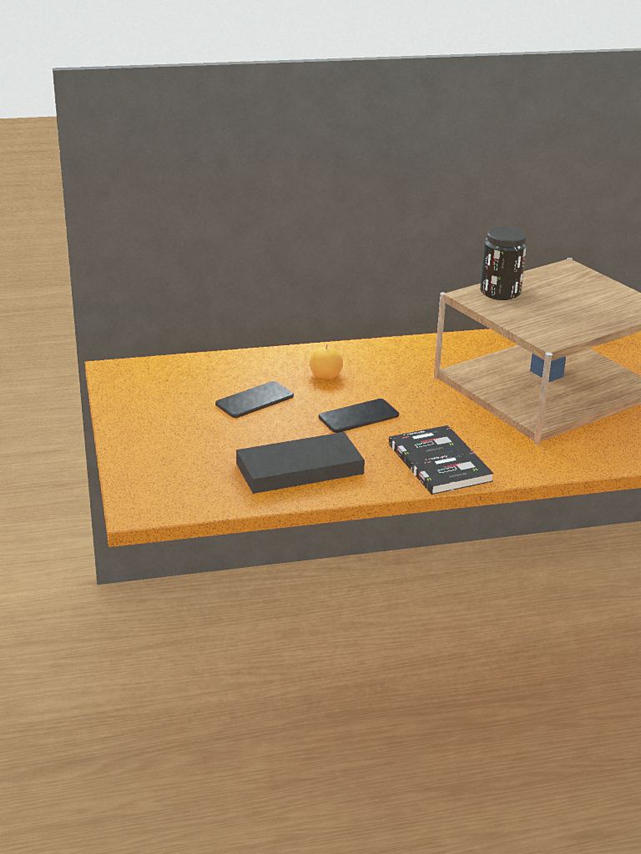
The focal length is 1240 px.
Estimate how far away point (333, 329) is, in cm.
287.4
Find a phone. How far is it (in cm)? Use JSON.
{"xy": [358, 415], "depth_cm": 233.8}
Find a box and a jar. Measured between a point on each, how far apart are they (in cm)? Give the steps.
Box: pixel (299, 462), depth ≈ 215.0 cm
Jar: pixel (503, 263), depth ≈ 233.3 cm
Difference in the image plane ≈ 53.3 cm
Depth difference = 233.3 - 215.0 = 18.3 cm
Straight-line distance = sqrt(difference in the image plane^2 + depth difference^2) = sqrt(53.3^2 + 18.3^2) = 56.4 cm
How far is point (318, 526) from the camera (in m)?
3.154
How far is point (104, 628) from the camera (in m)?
2.951
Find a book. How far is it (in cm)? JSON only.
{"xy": [441, 459], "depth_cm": 219.3}
